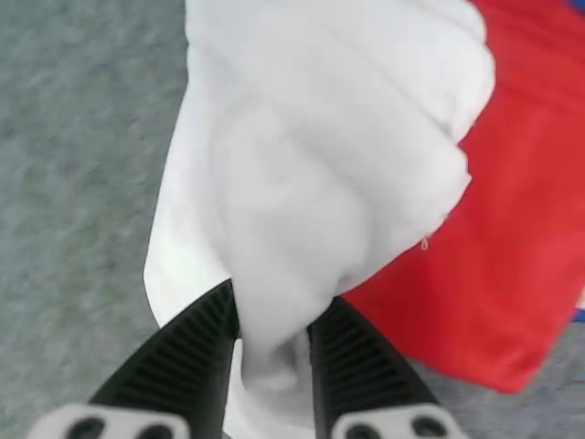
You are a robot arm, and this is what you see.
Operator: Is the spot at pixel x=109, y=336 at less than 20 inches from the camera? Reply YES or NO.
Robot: YES
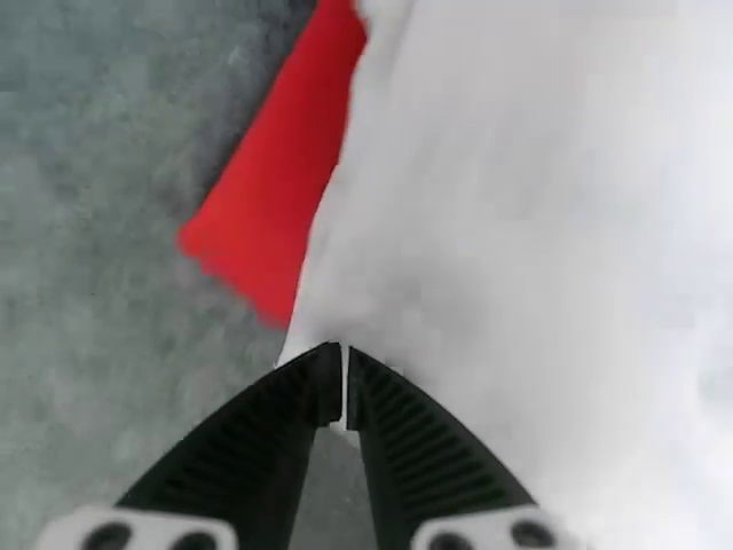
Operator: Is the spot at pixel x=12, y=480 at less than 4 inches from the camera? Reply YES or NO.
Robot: NO
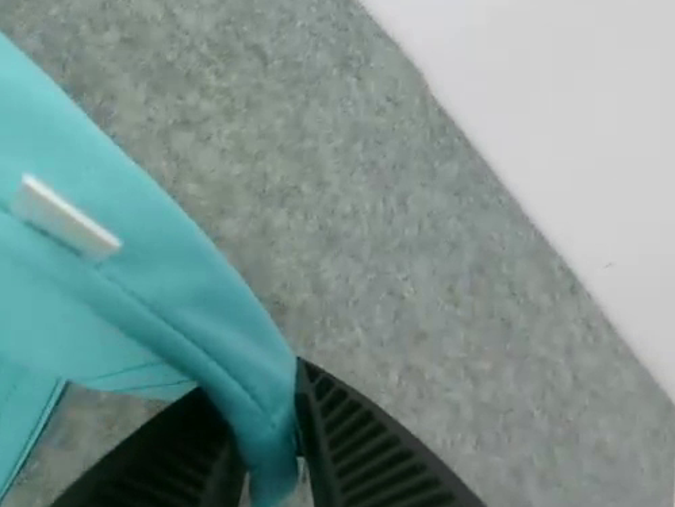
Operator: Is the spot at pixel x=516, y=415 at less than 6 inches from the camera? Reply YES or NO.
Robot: NO
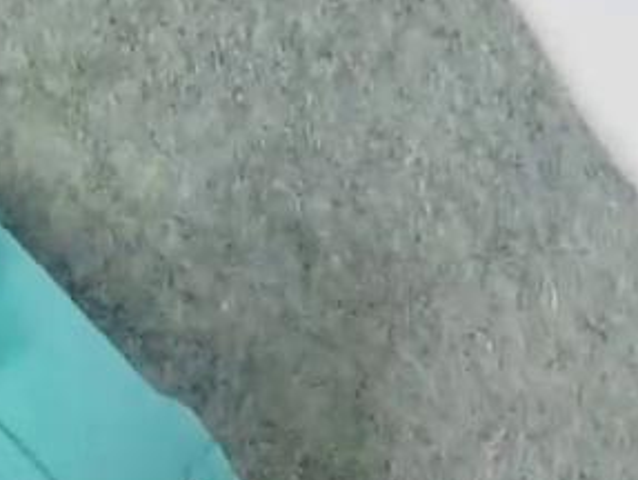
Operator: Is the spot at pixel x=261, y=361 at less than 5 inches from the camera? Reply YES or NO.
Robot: NO
